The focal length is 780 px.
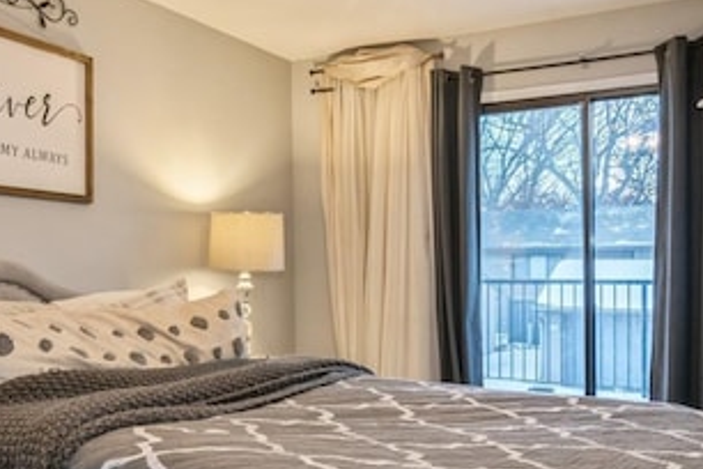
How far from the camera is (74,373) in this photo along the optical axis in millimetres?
1871

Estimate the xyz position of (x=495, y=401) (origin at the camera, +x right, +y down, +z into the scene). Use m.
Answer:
(0.38, 0.45, 2.19)

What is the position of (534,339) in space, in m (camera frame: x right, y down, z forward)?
(0.92, 0.55, 4.23)

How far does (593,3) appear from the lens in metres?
3.81

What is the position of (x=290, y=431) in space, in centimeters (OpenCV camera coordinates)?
(-14, 44, 172)

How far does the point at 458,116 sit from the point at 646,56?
87cm

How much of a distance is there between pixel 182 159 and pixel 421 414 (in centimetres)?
201

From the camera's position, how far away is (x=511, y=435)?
1.79 meters

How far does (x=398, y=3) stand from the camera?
3.63m

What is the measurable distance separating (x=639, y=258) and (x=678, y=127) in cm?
65

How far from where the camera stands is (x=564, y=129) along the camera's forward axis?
162 inches

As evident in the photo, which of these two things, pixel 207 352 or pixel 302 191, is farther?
pixel 302 191

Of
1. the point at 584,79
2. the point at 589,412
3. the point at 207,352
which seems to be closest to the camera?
the point at 589,412

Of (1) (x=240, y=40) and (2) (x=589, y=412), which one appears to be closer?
(2) (x=589, y=412)

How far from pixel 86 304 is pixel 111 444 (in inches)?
44.3

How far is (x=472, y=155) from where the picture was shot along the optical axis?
13.4 feet

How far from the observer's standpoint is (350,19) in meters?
3.81

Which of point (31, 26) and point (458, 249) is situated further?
point (458, 249)

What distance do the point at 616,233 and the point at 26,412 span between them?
10.3ft

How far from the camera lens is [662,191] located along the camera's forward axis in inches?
147

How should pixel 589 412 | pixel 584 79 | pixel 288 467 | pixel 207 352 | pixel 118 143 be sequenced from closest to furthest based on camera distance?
pixel 288 467 < pixel 589 412 < pixel 207 352 < pixel 118 143 < pixel 584 79

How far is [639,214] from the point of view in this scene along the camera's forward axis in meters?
3.97

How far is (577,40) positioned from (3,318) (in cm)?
307
